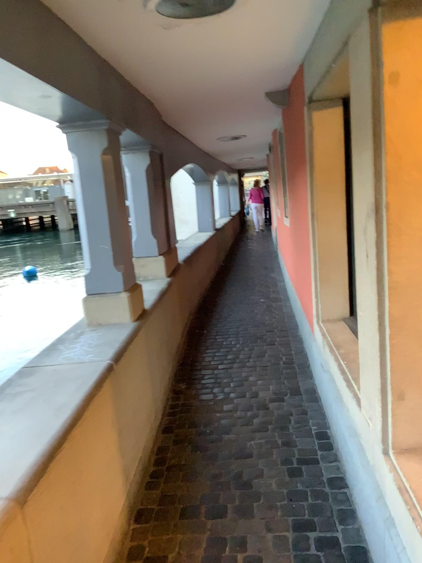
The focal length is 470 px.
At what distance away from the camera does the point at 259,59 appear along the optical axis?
269 cm

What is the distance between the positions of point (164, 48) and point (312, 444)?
7.16 feet

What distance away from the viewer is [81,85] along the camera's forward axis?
6.54 feet

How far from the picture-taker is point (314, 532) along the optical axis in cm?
189

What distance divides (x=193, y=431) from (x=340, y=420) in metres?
0.96

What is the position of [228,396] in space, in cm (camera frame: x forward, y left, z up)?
(318, -13, -82)

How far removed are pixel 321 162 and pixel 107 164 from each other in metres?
1.31

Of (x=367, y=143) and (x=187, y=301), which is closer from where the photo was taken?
(x=367, y=143)

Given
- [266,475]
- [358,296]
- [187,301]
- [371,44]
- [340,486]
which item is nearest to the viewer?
[371,44]

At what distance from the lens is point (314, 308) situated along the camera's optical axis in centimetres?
332

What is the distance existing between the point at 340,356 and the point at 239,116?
9.18 ft

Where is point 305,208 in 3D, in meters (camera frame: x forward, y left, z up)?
(3.09, -0.63, 0.44)

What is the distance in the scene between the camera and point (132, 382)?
2.32 m

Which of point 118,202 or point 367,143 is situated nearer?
point 367,143

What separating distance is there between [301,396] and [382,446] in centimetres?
157

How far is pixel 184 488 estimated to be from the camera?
7.41ft

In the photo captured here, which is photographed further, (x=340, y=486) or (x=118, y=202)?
(x=118, y=202)

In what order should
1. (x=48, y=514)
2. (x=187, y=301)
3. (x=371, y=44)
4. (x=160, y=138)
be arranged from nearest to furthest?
(x=48, y=514) → (x=371, y=44) → (x=160, y=138) → (x=187, y=301)

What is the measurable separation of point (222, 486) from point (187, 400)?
968mm

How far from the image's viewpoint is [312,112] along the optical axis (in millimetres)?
2822

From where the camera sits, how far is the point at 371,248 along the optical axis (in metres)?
1.48

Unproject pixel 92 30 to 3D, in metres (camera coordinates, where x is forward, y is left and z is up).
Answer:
(2.00, 0.50, 1.04)

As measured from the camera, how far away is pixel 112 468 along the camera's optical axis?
6.16ft
